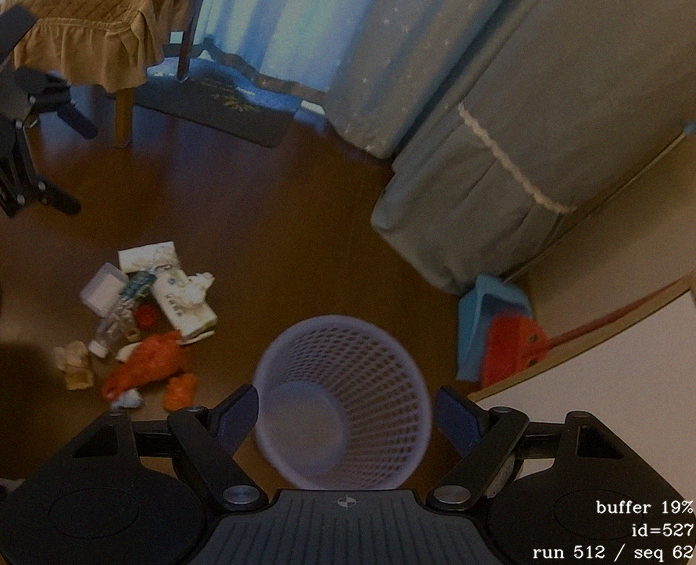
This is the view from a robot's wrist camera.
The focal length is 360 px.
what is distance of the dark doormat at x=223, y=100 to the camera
818 mm
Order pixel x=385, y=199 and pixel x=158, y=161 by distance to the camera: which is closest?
pixel x=158, y=161
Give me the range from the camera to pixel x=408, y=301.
808 mm
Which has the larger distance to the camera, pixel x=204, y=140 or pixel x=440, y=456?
pixel x=204, y=140
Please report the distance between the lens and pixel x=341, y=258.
786 mm
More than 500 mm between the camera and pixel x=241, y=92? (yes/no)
yes
